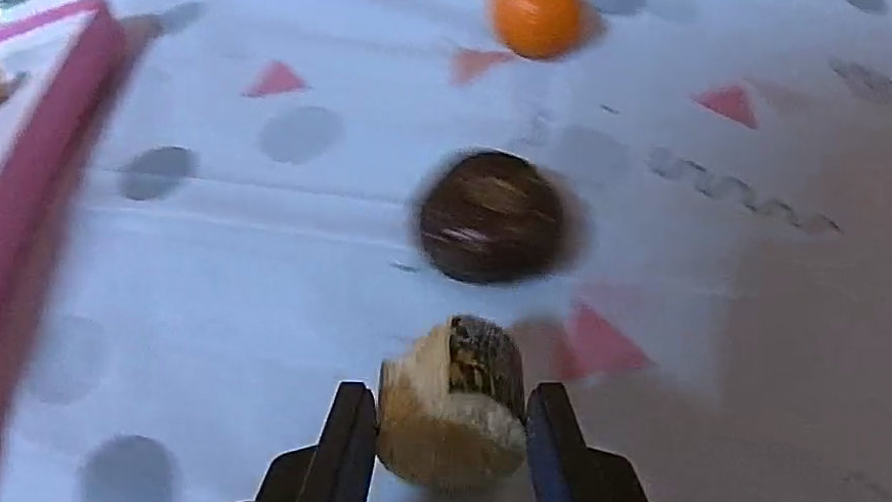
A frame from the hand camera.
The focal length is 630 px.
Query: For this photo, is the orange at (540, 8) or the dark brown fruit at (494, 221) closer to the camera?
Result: The nearer one is the dark brown fruit.
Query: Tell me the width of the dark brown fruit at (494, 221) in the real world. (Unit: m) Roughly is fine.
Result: 0.04 m
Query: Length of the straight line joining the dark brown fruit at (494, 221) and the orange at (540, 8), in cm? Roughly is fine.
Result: Straight line: 11 cm.
